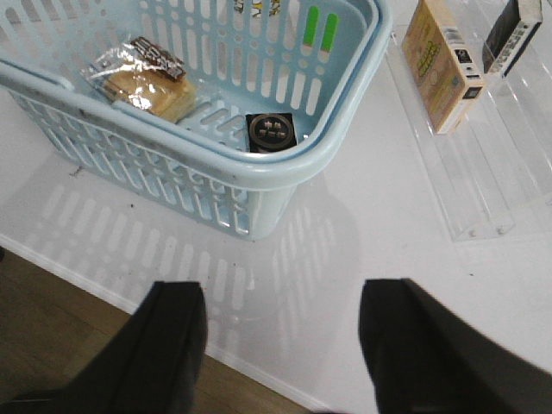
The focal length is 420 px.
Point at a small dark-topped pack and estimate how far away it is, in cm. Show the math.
Location: (272, 132)
Opposite edges: (248, 134), (293, 130)
Apparent size = √((293 - 248)² + (134 - 130)²) = 45 px
Real size ≈ 5.1 cm
Distance = focal length × real size / apparent size = 420 × 5.1 / 45 = 47.6 cm
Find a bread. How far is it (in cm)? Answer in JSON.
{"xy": [141, 82], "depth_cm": 45.6}
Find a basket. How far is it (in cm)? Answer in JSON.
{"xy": [337, 143], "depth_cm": 28.4}
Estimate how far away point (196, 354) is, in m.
0.099
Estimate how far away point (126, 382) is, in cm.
7.6
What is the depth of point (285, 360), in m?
0.383
